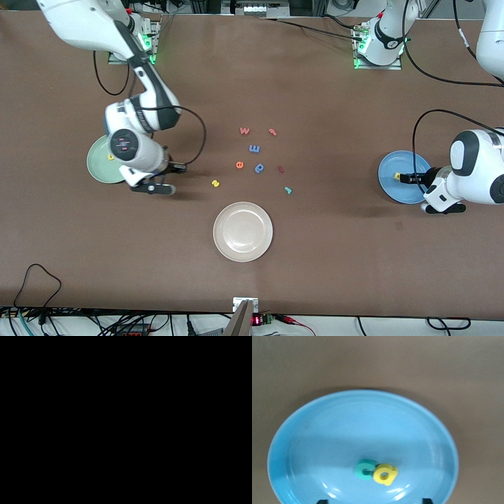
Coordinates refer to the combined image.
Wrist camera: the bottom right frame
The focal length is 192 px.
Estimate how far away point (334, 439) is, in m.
0.20
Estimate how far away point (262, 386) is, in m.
0.17
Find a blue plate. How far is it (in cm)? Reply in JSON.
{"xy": [302, 437], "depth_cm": 19.3}
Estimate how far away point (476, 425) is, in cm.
21.0
